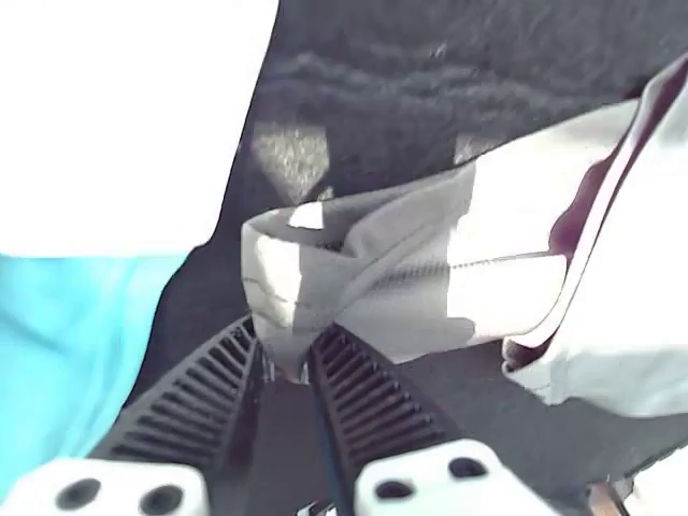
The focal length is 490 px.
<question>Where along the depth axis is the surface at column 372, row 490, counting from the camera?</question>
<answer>0.073 metres from the camera.</answer>
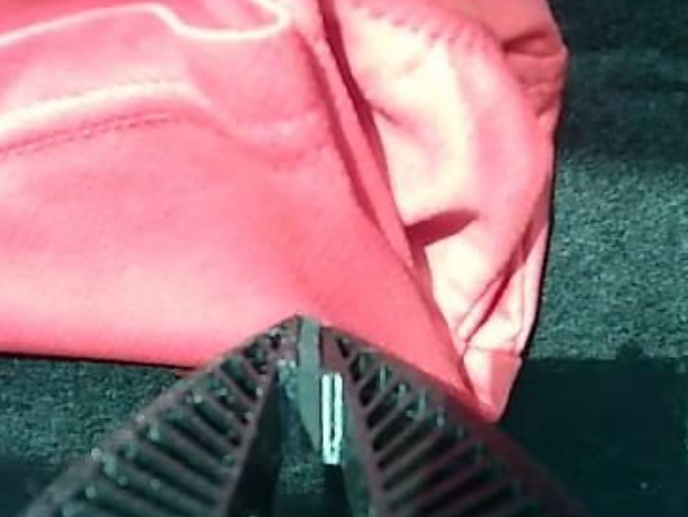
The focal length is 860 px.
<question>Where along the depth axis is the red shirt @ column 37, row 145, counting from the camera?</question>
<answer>0.144 metres from the camera.</answer>
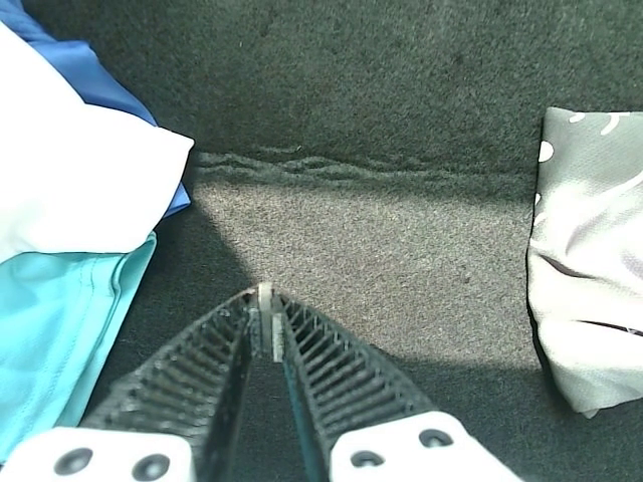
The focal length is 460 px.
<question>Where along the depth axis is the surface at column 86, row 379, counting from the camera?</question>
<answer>0.238 metres from the camera.</answer>
